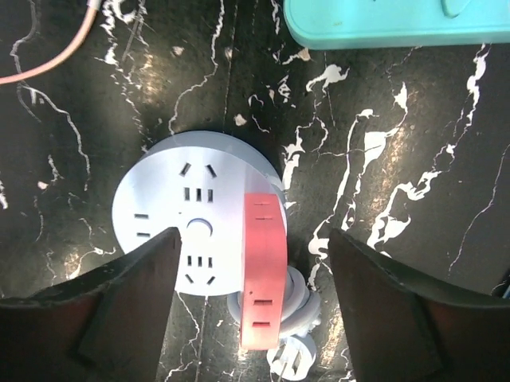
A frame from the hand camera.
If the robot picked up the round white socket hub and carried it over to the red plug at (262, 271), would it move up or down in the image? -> down
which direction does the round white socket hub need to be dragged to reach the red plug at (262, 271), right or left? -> right
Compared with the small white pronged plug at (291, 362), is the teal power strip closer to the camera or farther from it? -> closer
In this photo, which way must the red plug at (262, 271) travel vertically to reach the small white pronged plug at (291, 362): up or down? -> down
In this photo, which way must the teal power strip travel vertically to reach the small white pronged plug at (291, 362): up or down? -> down
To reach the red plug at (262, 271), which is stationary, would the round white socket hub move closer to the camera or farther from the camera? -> closer
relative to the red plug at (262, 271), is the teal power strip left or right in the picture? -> right
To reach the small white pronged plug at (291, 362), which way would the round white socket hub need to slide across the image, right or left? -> right
